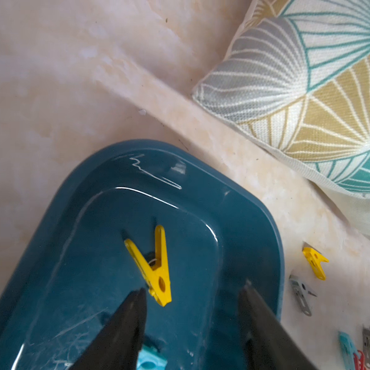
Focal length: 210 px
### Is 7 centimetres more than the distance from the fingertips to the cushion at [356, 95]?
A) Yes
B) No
B) No

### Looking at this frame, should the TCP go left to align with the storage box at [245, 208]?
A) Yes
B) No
B) No

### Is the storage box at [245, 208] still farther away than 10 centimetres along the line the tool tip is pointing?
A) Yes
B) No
B) No

